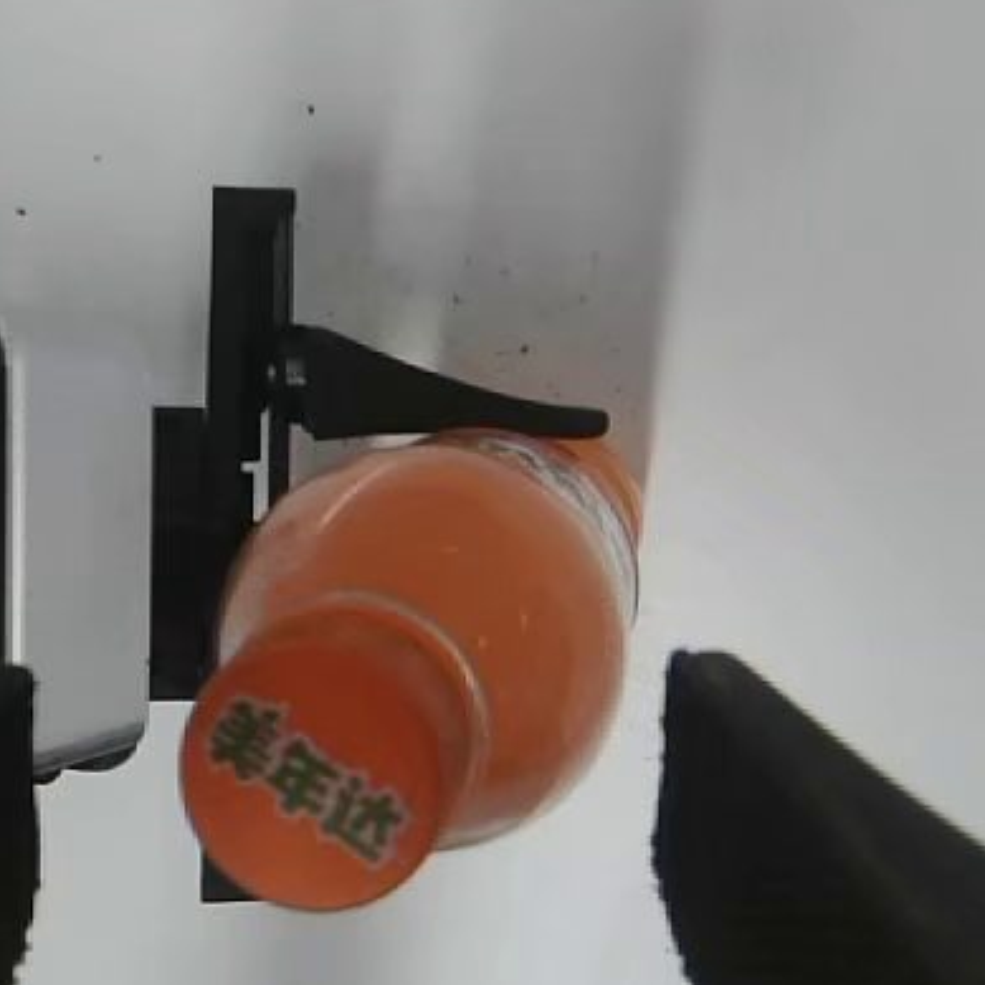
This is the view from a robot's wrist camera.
| jaw tip to the cap at 315,783 distance (cm) | 0.7 |
